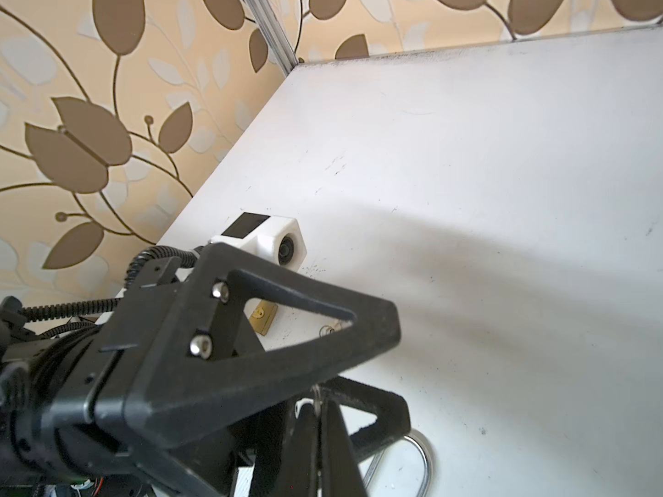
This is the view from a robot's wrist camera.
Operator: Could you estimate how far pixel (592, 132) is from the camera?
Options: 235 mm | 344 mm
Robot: 344 mm
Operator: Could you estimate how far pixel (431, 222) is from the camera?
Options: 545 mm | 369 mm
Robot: 369 mm
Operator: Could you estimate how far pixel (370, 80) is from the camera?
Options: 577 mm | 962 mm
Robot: 577 mm
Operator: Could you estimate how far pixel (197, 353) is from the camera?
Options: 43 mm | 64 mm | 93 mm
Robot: 93 mm
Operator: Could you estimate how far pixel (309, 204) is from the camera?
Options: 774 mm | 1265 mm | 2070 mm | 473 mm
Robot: 473 mm
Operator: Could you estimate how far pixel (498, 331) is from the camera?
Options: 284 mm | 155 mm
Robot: 284 mm
